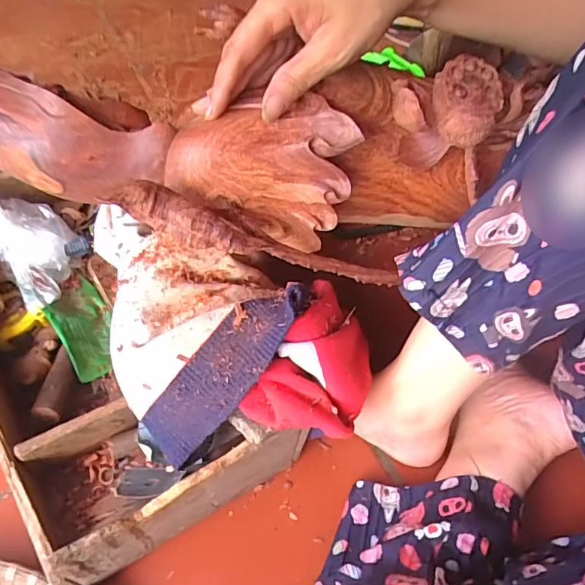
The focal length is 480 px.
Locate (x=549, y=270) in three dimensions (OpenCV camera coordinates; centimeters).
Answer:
(15.4, -1.3, 29.7)

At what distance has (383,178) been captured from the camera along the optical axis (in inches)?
14.65

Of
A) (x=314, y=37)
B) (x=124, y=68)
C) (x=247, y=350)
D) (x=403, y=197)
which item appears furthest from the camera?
(x=124, y=68)

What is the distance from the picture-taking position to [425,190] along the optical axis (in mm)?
388

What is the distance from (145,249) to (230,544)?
271 mm

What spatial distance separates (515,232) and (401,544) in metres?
0.238

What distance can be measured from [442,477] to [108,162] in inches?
14.93

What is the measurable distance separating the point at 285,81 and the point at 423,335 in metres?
0.221

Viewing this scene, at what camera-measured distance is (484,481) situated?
417 millimetres

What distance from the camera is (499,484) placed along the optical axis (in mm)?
416

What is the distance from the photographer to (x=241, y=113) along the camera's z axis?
0.319 m

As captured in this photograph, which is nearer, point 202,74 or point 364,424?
point 364,424

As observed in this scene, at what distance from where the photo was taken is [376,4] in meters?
0.280

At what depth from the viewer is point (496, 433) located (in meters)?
0.451

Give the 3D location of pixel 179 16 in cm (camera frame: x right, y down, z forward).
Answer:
(-20.4, -49.7, 88.1)

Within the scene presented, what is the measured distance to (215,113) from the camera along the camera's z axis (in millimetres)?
315

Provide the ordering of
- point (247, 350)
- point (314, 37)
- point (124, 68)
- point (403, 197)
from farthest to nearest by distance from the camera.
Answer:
1. point (124, 68)
2. point (403, 197)
3. point (247, 350)
4. point (314, 37)

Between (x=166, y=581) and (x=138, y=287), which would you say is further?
(x=166, y=581)

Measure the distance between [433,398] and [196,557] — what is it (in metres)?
0.249

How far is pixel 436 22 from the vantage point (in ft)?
1.050

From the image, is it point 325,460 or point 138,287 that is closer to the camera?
point 138,287

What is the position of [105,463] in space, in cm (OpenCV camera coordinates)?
(-16.2, 14.8, 41.0)

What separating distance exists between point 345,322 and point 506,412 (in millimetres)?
192
